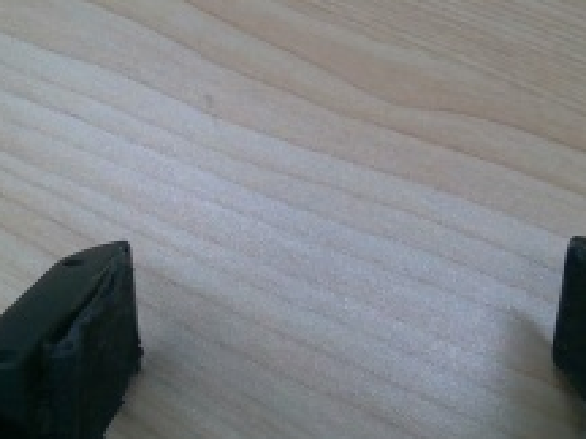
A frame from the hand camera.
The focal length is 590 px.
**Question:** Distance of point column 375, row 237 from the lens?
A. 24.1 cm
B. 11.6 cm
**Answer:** B

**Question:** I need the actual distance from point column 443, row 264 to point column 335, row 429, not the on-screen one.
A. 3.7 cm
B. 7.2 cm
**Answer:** A

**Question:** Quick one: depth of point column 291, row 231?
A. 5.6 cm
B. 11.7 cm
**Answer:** B

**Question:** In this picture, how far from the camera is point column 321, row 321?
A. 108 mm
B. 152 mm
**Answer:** A

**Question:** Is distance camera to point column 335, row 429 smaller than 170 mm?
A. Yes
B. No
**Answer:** A

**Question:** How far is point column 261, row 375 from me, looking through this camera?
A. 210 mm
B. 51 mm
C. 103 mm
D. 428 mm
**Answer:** C

